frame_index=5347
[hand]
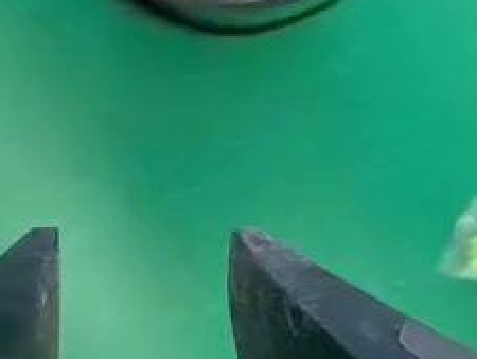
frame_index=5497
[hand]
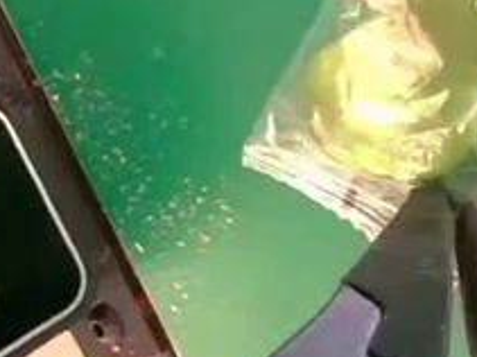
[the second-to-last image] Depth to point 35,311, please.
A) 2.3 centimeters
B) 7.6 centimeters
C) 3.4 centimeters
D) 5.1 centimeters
B

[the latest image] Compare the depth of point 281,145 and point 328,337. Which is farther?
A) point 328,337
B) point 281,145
B

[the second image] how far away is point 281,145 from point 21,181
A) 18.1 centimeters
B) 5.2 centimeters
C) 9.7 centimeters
B

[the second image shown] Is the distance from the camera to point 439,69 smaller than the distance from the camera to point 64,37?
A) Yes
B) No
A

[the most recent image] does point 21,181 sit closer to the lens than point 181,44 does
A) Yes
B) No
B

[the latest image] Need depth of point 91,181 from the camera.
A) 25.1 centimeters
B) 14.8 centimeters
B

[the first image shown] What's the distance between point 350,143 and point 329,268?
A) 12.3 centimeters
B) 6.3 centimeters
B

